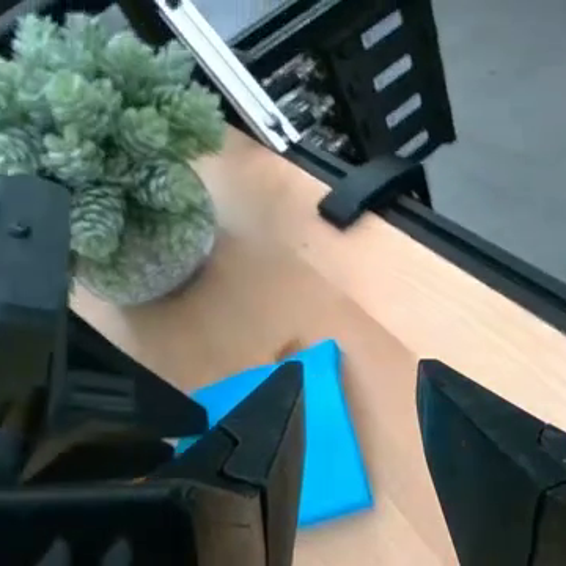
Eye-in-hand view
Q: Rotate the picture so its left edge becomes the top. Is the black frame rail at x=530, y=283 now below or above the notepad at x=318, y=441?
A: below
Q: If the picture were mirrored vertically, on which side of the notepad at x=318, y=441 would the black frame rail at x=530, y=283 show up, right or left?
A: right
